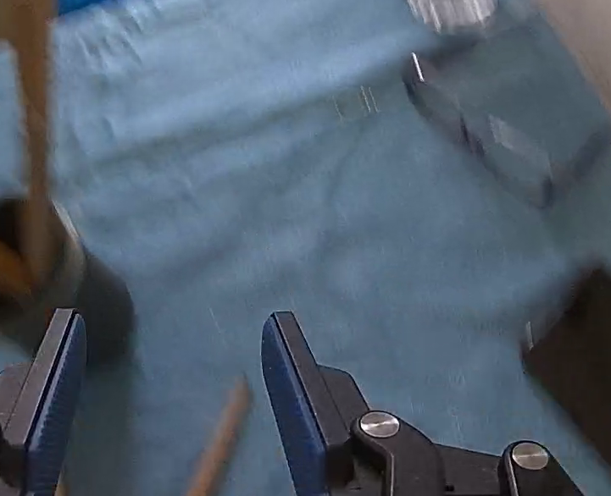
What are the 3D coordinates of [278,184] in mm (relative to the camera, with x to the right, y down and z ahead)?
(-18, -42, 345)

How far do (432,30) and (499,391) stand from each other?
278mm

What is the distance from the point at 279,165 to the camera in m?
0.35

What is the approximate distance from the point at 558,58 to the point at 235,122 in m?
0.26

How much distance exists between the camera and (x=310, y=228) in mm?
328

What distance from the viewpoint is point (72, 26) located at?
468mm

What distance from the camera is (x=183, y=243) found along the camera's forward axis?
334 mm

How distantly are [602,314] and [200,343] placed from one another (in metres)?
0.24

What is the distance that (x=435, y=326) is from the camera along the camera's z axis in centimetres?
29.0

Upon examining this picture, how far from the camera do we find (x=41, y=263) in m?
0.22

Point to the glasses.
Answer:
(502, 146)

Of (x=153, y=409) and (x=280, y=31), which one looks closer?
(x=153, y=409)

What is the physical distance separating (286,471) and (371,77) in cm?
27.5

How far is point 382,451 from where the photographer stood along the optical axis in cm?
7.2

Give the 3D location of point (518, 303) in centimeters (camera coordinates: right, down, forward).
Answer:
(12.7, 3.4, 28.8)

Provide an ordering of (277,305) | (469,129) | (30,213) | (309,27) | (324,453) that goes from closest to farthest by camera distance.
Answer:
(324,453) < (30,213) < (277,305) < (469,129) < (309,27)

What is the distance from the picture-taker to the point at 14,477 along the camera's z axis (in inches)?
2.53

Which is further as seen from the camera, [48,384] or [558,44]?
[558,44]

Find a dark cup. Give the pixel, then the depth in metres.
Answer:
(88, 280), 0.254 metres
